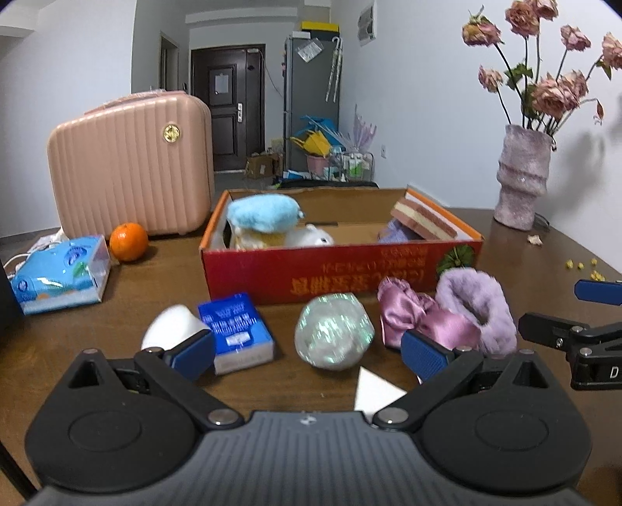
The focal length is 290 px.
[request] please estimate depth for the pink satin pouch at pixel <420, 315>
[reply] about 0.231 m
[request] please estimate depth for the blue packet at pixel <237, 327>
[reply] about 0.240 m
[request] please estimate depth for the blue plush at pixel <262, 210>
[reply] about 0.310 m
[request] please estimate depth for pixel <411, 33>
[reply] about 1.172 m
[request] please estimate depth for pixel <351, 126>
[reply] about 2.415 m
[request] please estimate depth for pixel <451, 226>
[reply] about 0.343 m
